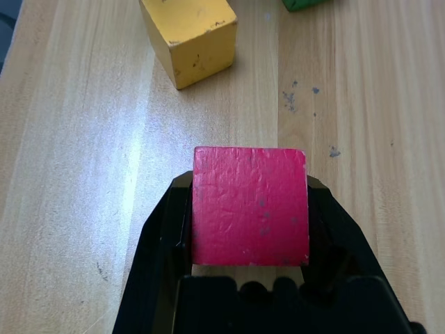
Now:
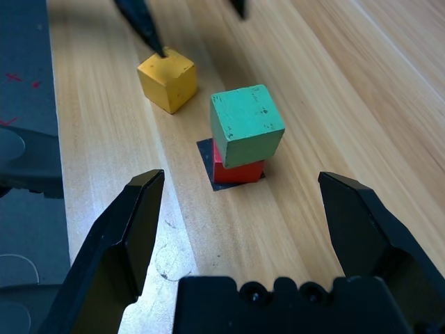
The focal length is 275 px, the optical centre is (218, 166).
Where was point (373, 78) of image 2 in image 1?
out of view
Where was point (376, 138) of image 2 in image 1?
out of view
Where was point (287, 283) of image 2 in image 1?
on the gripper
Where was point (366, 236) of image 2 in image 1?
on the gripper
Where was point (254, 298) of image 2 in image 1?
on the gripper
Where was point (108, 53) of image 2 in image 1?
out of view
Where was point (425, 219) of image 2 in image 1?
out of view
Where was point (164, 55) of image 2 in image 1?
out of view
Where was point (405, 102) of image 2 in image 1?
out of view
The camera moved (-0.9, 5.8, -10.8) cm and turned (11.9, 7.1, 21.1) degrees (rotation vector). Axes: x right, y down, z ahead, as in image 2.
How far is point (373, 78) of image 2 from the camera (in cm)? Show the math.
Same point in image 1: out of view, so can't triangulate
Estimated depth ≈ 32.1 cm
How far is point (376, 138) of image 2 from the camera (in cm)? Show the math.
Same point in image 1: out of view, so can't triangulate
Estimated depth ≈ 28.2 cm
